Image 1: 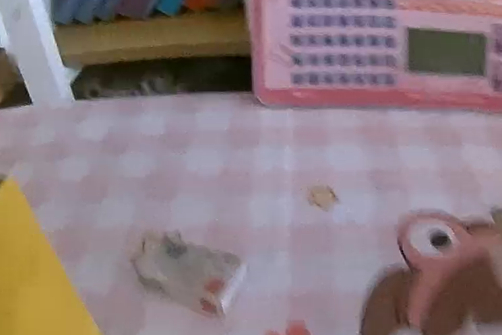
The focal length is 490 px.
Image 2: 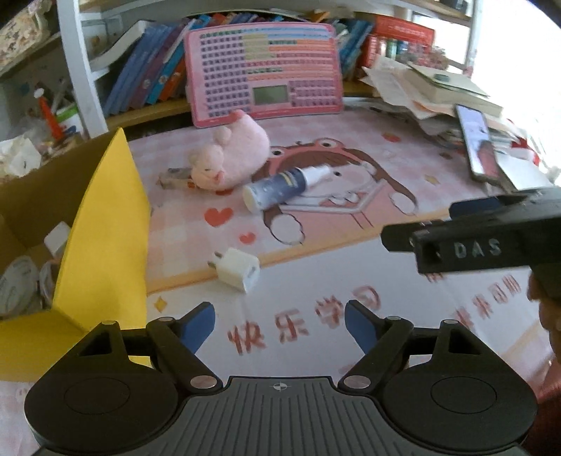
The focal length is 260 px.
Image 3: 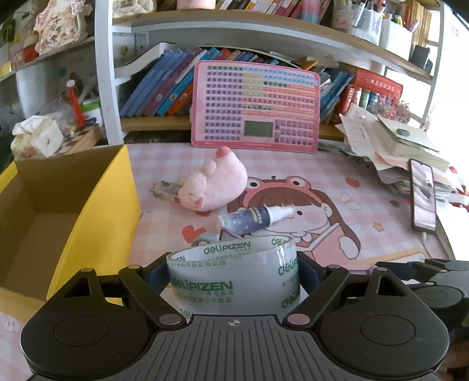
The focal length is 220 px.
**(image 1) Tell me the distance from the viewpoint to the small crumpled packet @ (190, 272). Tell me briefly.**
Around 26.9 cm.

